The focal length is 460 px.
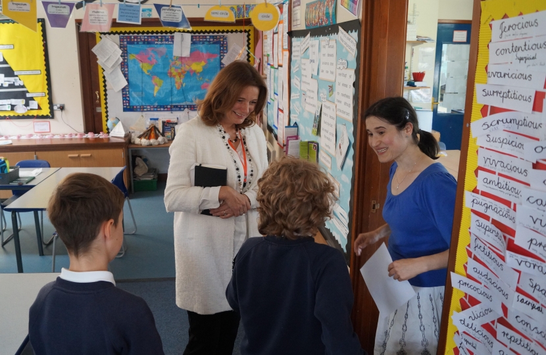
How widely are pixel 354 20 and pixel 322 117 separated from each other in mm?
664

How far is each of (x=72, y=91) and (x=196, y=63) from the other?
5.11 ft

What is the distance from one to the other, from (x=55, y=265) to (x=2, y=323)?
2.25 meters

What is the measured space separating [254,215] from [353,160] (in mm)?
490

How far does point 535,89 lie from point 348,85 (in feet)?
3.73

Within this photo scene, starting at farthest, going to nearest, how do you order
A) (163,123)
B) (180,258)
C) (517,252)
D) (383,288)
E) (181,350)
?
(163,123), (181,350), (180,258), (383,288), (517,252)

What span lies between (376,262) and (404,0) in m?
0.98

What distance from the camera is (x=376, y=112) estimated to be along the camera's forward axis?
1.64 meters

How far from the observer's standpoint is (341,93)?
2.07 meters

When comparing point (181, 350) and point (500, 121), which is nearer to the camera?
point (500, 121)

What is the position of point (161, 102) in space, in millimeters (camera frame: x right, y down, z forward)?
(-1438, -971, 5906)

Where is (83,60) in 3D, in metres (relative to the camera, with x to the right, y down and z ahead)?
(-2.34, -1.45, 5.67)

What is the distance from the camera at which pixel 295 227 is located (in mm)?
1225

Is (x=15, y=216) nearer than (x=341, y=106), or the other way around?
(x=341, y=106)

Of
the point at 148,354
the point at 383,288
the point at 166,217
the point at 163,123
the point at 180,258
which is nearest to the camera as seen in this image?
the point at 148,354

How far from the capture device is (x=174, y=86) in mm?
5895

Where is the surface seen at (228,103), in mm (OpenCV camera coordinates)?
(-179, -299, 1849)

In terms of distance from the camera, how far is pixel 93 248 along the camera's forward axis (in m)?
1.15

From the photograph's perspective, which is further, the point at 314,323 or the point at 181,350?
the point at 181,350

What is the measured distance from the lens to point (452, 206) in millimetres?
1416

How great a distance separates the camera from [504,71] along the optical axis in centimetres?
95

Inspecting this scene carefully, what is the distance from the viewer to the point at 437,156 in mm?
1761

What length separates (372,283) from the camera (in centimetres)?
168
